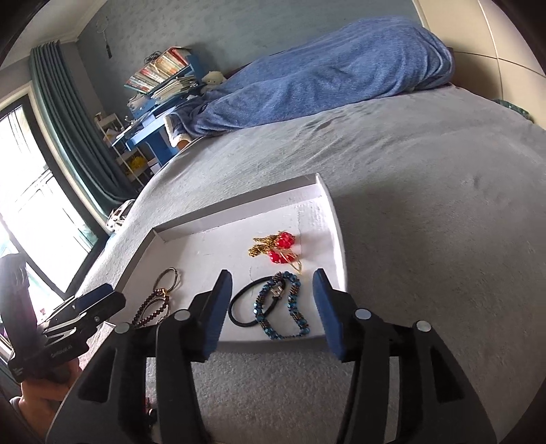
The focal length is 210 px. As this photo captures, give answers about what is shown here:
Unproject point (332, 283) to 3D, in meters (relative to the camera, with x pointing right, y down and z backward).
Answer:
(0.052, 0.049, -0.166)

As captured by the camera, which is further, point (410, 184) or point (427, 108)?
point (427, 108)

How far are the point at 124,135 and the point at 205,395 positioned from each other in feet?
5.631

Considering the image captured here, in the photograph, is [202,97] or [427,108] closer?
[427,108]

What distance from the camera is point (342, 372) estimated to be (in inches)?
4.33

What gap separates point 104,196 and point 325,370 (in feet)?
6.825

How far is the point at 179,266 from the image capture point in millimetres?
272

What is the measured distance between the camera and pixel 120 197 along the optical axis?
1612 mm

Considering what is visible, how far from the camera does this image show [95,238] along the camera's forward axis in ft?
5.062

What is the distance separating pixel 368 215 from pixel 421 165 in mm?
133

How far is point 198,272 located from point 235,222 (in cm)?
8.9

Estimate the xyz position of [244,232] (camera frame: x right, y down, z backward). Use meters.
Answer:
(-0.033, 0.010, -0.271)

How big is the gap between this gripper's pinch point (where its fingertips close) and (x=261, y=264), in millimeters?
89

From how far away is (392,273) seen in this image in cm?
15.0

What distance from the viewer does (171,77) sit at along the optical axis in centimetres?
121.2

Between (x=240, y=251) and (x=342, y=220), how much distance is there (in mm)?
122

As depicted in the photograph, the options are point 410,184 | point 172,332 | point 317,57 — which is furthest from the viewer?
point 317,57

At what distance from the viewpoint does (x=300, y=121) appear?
0.645 metres

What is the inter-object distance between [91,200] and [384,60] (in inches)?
90.34

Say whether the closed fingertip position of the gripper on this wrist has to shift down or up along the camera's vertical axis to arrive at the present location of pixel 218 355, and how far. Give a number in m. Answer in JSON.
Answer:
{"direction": "down", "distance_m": 0.077}

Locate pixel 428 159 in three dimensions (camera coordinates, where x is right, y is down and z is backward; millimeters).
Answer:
(236, -97, -238)

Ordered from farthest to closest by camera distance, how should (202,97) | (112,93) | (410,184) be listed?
(112,93)
(202,97)
(410,184)

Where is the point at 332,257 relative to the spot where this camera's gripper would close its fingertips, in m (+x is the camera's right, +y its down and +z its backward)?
(0.056, -0.006, -0.057)

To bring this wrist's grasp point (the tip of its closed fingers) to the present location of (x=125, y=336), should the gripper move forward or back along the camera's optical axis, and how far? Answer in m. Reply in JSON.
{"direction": "back", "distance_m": 0.071}

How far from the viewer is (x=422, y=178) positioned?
0.216 meters

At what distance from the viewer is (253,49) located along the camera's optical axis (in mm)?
1189

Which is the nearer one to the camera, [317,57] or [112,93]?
[317,57]
